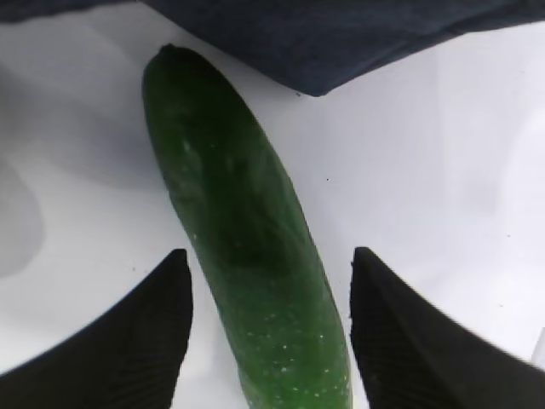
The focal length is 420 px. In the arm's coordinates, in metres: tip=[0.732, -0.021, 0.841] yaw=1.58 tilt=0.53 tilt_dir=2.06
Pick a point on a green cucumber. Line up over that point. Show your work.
Green cucumber: pixel (233, 198)
Spot straight below the gripper: (251, 263)
Error right in the picture ≈ -0.004 m
Error up in the picture ≈ 0.020 m
Picture right, in the arm's axes = (cos(yaw), sin(yaw)) = (cos(1.58), sin(1.58)) = (-0.009, 1.000)
Picture up, in the arm's axes = (-sin(yaw), cos(yaw)) = (-1.000, -0.009)
Move = error right × picture right + error up × picture up = -0.004 × (-0.009, 1.000) + 0.020 × (-1.000, -0.009) = (-0.020, -0.004) m
Target = tip + move = (0.732, -0.021) + (-0.020, -0.004) = (0.712, -0.025) m
Length of the move = √((-0.020)² + (-0.004)²) = 0.02040 m
Lined up before moving (within 0.02 m)? 0.02040 ≥ 0.02, so no
